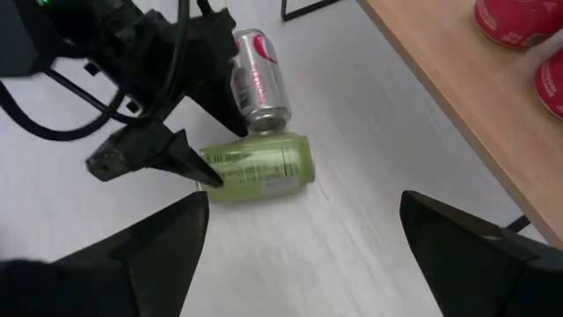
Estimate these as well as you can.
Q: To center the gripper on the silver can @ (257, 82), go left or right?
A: left
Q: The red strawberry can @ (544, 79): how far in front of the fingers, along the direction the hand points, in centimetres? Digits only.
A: 13.0
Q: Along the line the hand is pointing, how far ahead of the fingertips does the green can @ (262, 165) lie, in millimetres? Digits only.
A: 173
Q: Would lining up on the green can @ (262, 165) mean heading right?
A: No.
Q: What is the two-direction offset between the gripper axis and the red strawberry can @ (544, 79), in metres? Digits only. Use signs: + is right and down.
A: 0.192, -0.036
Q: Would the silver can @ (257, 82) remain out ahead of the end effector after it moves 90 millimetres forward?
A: Yes.
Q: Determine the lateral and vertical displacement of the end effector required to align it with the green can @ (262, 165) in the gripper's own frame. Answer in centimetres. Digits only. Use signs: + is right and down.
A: -2.9, 5.3
